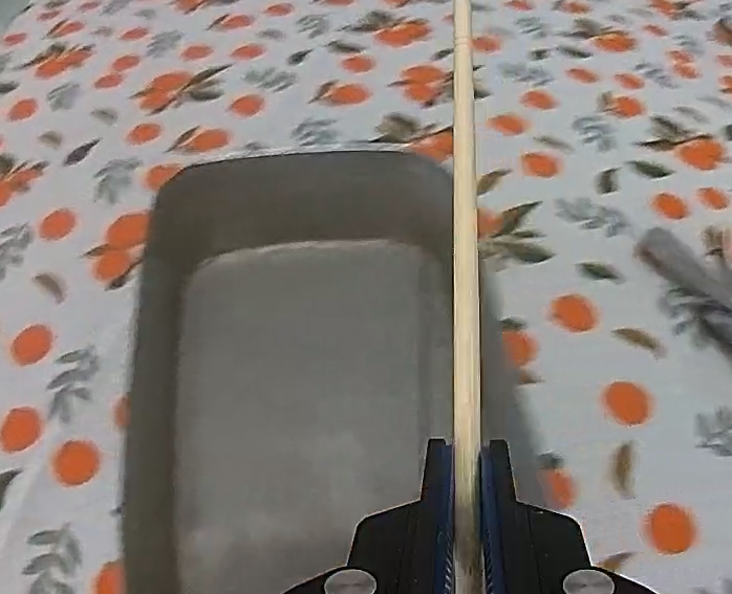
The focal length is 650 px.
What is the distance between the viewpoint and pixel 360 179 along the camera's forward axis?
0.272 meters

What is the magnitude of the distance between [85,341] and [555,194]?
24.4cm

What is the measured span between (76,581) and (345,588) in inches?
6.68

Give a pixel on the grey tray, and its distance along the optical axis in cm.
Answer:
(176,258), 26.6 cm

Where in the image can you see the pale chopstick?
(463, 237)

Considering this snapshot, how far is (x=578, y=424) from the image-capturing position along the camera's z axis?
0.242 metres

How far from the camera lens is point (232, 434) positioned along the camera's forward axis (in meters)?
0.236

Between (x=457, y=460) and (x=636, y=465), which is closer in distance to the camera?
(x=457, y=460)

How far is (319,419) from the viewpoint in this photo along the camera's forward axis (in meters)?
0.241

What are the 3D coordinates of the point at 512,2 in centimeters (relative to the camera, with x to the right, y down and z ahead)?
(11.3, -24.2, 47.9)

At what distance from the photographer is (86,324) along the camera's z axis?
27.0 centimetres

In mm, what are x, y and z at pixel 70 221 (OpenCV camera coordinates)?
(-155, -39, 311)

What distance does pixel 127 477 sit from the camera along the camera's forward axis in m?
0.173

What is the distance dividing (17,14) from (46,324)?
0.369 metres

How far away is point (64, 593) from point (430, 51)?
38.2 centimetres

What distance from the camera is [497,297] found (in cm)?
28.3

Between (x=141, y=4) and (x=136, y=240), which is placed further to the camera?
(x=141, y=4)

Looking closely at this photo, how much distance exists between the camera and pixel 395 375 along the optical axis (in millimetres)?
254

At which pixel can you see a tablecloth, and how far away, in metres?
[279,81], 0.390 metres
